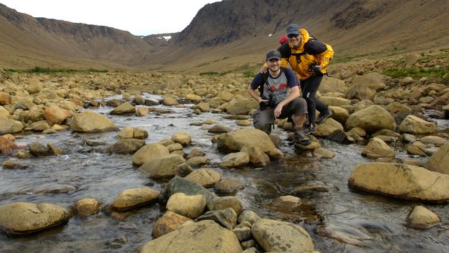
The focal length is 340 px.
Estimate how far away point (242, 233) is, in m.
3.936
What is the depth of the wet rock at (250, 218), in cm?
434.0
